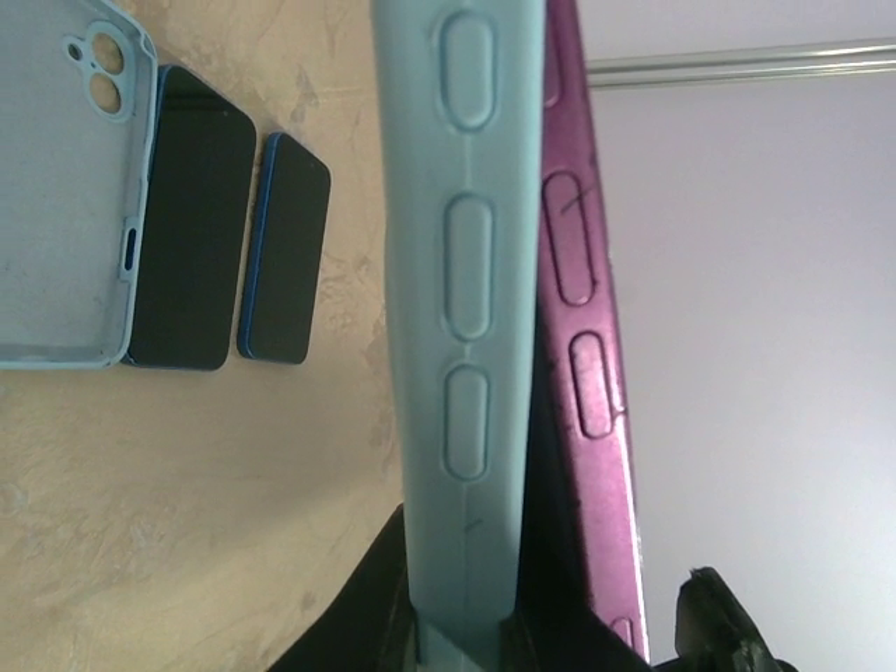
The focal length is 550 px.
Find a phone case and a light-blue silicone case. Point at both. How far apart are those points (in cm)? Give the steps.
Phone case: pixel (577, 304), depth ≈ 5.6 cm
Light-blue silicone case: pixel (458, 63), depth ≈ 4.1 cm
Offset in the image plane ≈ 2.1 cm
Depth offset = 5.6 − 4.1 = 1.5 cm
Distance = √(offset in the image plane² + depth offset²) = √(2.1² + 1.5²) = 2.6 cm
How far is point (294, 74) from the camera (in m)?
0.37
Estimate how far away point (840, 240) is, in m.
0.69
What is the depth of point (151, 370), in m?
0.27
